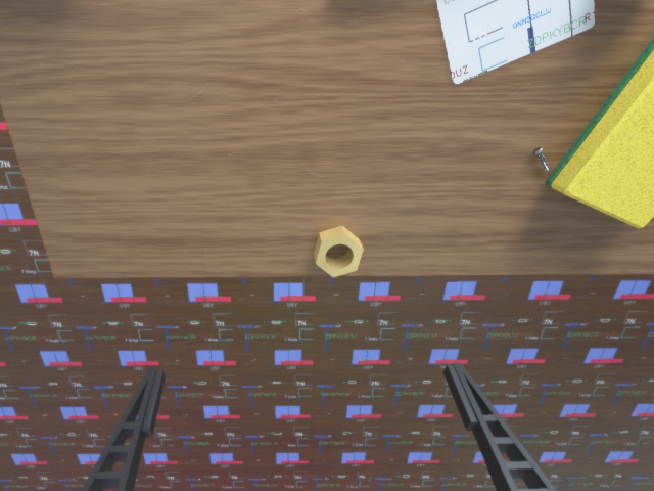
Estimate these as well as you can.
Should the jaws be shifted right to match up with the card? Return a boolean.
true
Does the end effector need a leftward or rightward shift to align with the sponge? Tell me briefly.
In this image, the sponge sits on the gripper's right.
After going 16 in forward, am I still short of the card? Return a boolean.
false
Is the nut left or right of the robot hand? Tell me briefly.
The side of the gripper that the nut is on is the right.
Check whether the bolt lies right of the TCP. Return a boolean.
true
How far is pixel 643,58 from the end effector fingertips? Give it in inches. Tell me briefly.
The straight-line distance between the gripper tips and pixel 643,58 is 11.6 in.
Would the hand remain short of the nut following a 10 in forward move along its axis? Return a boolean.
false
